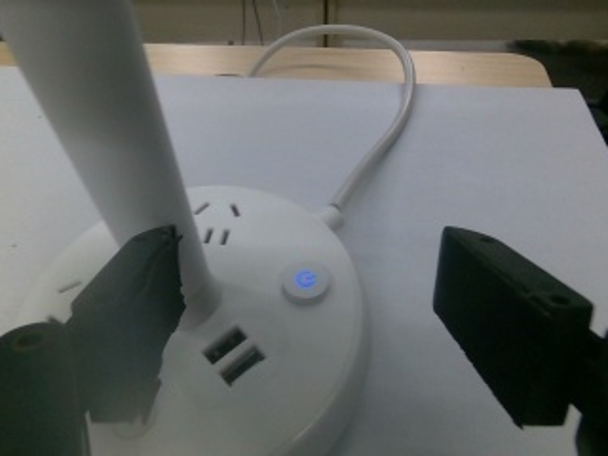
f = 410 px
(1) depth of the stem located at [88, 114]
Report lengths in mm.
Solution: 74 mm
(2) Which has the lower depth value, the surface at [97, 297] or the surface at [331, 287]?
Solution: the surface at [97, 297]
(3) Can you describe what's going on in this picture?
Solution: A white device with a round base and an upright post sits on a pale tabletop, with a cable curving away behind it. The base has power sockets, two USB ports and a button with a blue symbol. Dark gripper fingers reach in from the left and right sides.
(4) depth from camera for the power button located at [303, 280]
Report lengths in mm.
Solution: 132 mm
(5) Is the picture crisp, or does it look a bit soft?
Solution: It looks a bit soft and grainy, with somewhat dim lighting.
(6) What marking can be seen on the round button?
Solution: It has a glowing blue power-style symbol on it.
